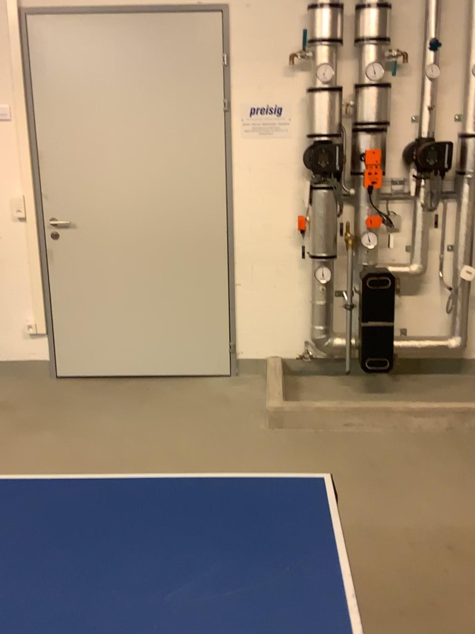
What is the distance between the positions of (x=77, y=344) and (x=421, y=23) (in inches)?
112

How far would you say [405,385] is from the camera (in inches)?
156

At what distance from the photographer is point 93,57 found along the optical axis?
3800mm

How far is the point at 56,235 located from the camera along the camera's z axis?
13.4ft

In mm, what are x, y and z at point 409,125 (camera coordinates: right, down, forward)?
(1019, -1133, 3864)

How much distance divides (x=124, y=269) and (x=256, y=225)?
0.86m

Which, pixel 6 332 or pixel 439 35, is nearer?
pixel 439 35

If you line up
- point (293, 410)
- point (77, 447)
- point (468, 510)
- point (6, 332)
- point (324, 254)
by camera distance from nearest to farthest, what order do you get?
point (468, 510), point (77, 447), point (293, 410), point (324, 254), point (6, 332)

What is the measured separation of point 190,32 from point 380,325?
2046mm

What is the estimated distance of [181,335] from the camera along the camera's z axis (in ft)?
13.9

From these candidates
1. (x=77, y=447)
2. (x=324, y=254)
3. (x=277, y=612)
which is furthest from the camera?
(x=324, y=254)

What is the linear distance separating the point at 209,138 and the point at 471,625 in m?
2.85

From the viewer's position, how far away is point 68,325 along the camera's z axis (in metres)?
4.26

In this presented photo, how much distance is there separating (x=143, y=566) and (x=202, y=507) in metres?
0.21

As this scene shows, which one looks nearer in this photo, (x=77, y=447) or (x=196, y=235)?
(x=77, y=447)

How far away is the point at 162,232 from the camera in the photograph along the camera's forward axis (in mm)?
4066

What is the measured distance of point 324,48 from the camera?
3.61 m

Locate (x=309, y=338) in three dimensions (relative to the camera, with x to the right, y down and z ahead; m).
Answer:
(0.46, 0.14, 4.27)

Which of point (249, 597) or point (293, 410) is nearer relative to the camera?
point (249, 597)

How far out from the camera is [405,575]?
7.66 feet

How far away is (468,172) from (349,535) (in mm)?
2345

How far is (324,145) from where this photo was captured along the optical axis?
372 centimetres

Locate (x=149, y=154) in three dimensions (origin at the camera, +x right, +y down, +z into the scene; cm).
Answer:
(-52, -97, 394)
